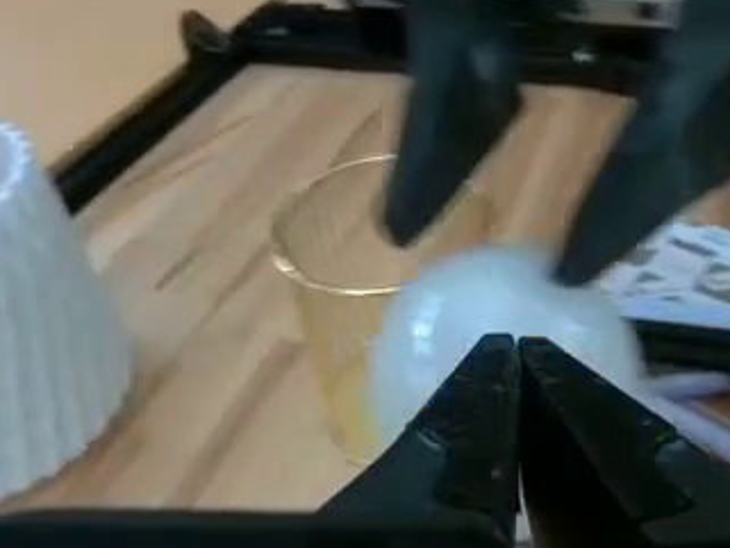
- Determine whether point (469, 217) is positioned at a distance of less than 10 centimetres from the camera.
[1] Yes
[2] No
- 2
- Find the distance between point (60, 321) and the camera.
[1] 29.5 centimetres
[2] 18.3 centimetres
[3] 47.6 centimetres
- 1
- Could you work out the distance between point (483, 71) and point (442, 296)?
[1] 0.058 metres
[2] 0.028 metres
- 1
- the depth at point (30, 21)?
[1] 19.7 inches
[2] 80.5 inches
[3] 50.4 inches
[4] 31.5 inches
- 4
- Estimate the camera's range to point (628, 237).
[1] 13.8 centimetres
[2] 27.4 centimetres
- 1
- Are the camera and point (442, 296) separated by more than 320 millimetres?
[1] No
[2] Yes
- 1
